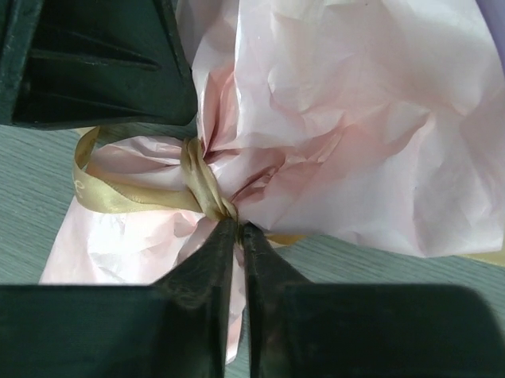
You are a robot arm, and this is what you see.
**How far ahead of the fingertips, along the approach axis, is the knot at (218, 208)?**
0.2 in forward.

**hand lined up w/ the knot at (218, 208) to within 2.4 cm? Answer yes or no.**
Yes.

